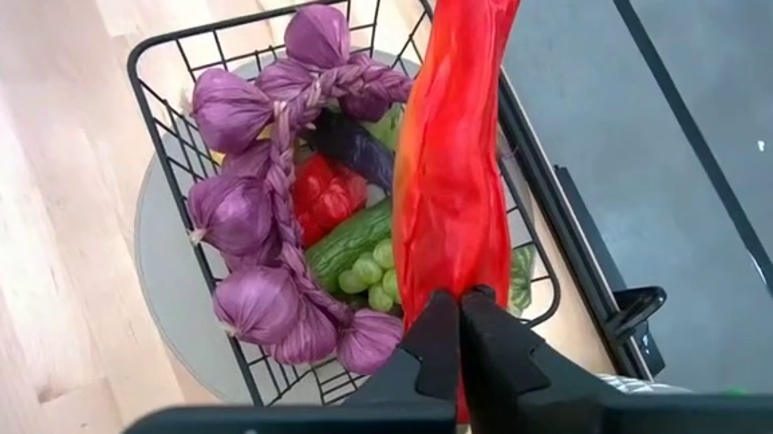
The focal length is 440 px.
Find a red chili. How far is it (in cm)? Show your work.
Location: (450, 174)
Edge pixels: (396, 163), (497, 166)
Apparent size = sqrt((497 - 396)**2 + (166 - 163)**2) = 101 px
Actual size ~ 2.7 cm
Depth = focal length * actual size / apparent size = 440 * 2.7 / 101 = 11.8 cm
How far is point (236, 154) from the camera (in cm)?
27.8
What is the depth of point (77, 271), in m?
0.359
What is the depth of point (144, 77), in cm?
40.8
